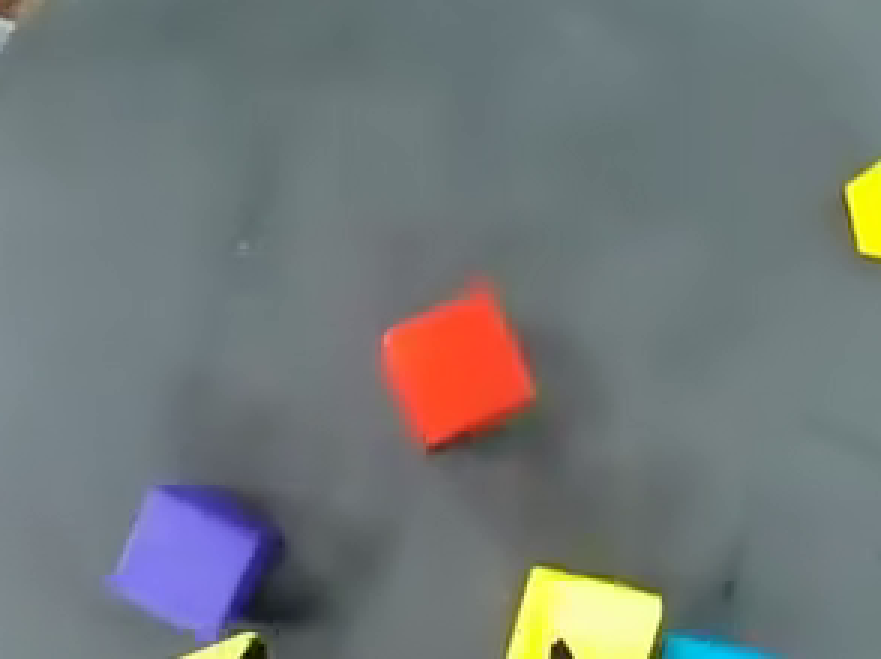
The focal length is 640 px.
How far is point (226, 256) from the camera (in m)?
0.185
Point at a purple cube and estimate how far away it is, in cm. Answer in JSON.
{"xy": [193, 558], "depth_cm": 14.4}
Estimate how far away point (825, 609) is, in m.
0.188
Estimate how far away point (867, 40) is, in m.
0.228
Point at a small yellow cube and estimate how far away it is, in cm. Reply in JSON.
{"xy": [606, 618], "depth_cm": 15.1}
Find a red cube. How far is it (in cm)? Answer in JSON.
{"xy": [453, 360], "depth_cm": 15.6}
